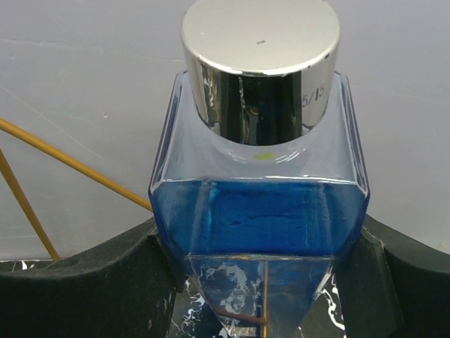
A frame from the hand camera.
How far from the tips of my gripper is the blue bottle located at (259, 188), in millimetres? Roughly is fine. -> 71mm.
